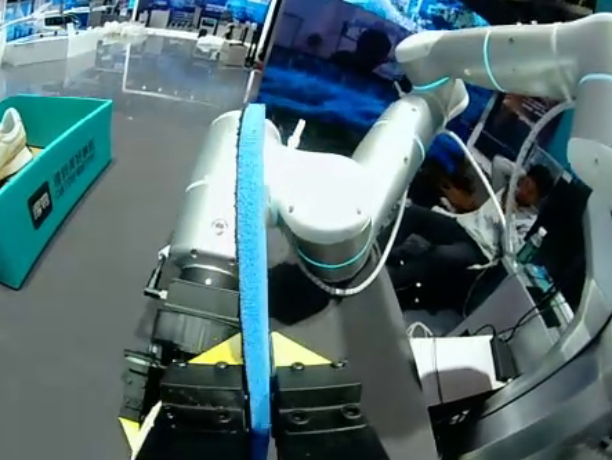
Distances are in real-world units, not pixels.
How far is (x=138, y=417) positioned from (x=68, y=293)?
0.698ft

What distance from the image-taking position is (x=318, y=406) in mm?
76

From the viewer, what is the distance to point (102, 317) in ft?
0.964

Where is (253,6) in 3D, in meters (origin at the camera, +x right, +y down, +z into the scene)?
(-0.911, -4.508, 4.552)

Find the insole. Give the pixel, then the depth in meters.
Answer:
(252, 245), 0.085 meters

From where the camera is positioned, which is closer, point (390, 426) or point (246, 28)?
point (390, 426)

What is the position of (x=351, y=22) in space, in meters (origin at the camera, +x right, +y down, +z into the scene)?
(0.350, -1.392, 1.604)

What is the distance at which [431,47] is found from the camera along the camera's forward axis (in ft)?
1.278

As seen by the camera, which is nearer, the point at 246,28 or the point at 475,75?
the point at 475,75

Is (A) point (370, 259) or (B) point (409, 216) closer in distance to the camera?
(A) point (370, 259)

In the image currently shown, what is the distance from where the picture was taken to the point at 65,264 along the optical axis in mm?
317

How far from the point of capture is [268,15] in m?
4.737

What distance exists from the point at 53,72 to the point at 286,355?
500.4cm

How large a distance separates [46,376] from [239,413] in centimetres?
32.3

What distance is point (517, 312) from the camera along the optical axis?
839mm

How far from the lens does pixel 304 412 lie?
73 millimetres

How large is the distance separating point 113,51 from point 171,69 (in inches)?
55.48

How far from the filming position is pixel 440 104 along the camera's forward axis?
1.460ft
